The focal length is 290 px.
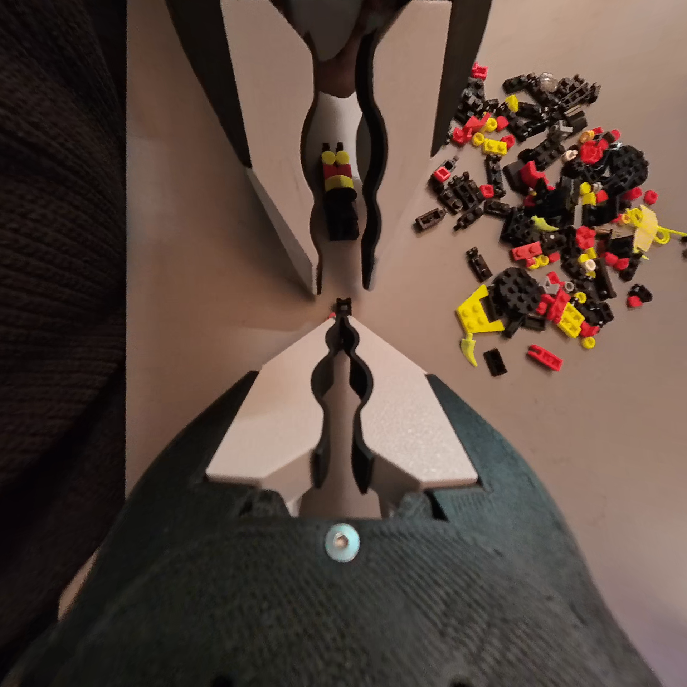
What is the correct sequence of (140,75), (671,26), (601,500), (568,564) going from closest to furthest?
(568,564), (140,75), (601,500), (671,26)

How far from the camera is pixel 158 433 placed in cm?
14.0

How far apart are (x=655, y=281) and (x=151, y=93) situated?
0.35 metres

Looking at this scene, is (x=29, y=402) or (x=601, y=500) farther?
(x=601, y=500)

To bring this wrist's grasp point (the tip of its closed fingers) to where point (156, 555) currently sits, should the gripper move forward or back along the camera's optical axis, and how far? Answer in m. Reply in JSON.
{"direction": "back", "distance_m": 0.101}

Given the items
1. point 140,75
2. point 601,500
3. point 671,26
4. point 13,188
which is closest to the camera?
point 13,188

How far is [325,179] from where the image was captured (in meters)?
0.16

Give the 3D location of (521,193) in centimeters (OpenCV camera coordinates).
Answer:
(12.1, -10.3, 19.7)

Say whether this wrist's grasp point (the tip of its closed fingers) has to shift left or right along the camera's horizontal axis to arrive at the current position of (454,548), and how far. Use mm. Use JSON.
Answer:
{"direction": "right", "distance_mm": 19}

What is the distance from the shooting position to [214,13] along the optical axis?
8.0cm

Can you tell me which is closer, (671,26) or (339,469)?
(339,469)

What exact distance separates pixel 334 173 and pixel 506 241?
119mm

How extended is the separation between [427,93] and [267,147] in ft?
0.19

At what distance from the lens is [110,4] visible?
0.16 meters

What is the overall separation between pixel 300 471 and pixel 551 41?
33.7 centimetres

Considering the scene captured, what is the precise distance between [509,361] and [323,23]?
0.613ft

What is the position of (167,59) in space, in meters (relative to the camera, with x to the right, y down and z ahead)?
(-0.096, -0.156, 0.158)

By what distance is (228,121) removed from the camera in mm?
95

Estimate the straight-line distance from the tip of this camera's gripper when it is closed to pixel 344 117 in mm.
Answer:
126

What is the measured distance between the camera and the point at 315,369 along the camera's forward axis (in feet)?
0.31

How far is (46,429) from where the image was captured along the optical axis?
0.365 feet

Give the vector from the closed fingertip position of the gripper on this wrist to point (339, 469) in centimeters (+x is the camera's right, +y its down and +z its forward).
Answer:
(-0.2, 8.3, 0.3)

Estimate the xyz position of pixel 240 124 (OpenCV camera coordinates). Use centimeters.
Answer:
(-3.4, -7.3, 9.6)

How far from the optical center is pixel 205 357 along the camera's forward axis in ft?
0.48

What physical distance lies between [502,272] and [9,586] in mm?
294

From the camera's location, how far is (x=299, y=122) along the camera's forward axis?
99mm

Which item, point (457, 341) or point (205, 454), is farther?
point (457, 341)
